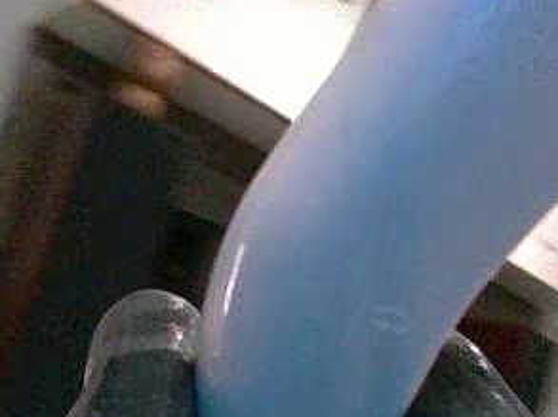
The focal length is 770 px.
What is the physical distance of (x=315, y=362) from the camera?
0.065m

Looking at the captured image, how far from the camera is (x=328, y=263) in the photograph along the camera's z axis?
0.063 meters

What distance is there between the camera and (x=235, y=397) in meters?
0.068

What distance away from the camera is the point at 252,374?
6.7 centimetres

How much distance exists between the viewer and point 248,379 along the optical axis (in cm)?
6.7
